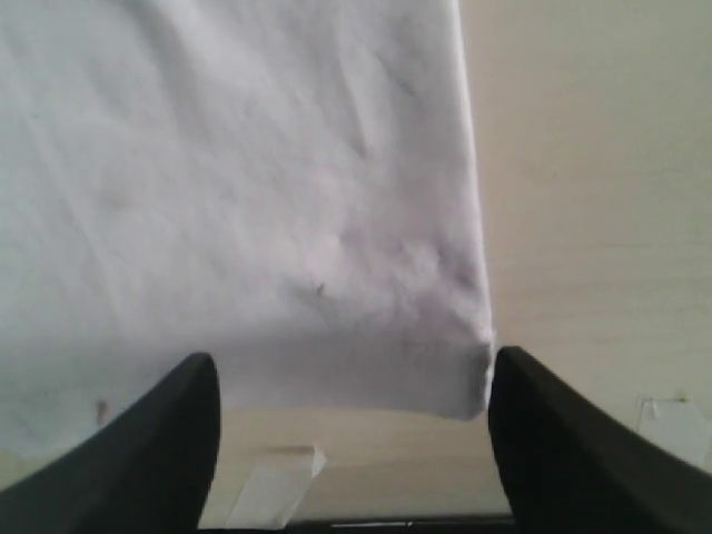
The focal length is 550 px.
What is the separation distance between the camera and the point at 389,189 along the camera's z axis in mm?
118

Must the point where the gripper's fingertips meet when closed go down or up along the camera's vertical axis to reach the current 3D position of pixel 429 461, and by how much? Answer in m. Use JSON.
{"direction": "down", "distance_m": 0.034}

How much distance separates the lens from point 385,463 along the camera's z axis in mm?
172

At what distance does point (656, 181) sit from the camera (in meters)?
0.114

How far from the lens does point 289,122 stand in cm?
11.0

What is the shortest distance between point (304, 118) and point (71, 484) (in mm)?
73

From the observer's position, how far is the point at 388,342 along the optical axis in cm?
14.3

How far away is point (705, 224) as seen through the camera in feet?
0.391

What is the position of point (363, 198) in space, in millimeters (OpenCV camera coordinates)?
(2, -9, 119)

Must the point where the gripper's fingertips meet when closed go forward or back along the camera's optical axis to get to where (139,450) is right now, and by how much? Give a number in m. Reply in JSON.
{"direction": "back", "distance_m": 0.040}

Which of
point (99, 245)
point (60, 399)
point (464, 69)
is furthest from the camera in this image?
point (60, 399)

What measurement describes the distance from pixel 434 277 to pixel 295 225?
0.035 metres

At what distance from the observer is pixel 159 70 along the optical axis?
0.105 metres

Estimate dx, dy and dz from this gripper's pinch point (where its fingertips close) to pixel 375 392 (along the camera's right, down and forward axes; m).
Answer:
(0.005, 0.009, 0.034)

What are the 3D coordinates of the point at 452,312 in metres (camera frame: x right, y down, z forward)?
(0.025, 0.018, 0.136)

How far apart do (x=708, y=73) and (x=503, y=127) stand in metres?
0.037

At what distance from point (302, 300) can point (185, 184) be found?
4.0 cm

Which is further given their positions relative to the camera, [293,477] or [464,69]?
[293,477]

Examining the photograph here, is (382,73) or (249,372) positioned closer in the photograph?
(382,73)

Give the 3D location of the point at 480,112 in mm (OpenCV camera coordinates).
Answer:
(25, -25, 108)

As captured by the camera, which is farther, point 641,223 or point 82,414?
point 82,414

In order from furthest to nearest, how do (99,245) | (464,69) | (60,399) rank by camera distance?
(60,399), (99,245), (464,69)

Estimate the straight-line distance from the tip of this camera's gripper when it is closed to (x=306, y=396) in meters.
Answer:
0.040

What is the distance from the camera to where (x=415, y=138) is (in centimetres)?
11.1

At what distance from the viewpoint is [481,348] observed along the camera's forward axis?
14.3 centimetres

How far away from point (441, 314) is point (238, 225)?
5.4 cm

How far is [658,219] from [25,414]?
18.0 cm
